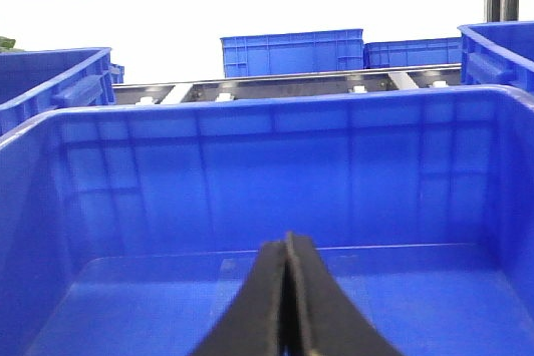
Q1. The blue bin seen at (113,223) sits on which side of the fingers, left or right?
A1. To line up with the blue bin seen at (113,223), the gripper must shift left.

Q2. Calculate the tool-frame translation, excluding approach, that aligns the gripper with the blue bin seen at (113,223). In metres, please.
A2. Aligning the claw with the blue bin seen at (113,223) in the gripper's own frame takes 0.168 m left and 0.179 m down.

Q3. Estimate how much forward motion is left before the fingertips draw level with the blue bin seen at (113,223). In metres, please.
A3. Along the gripper's pointing direction, the blue bin seen at (113,223) lies ahead of the fingertips by 0.335 m.

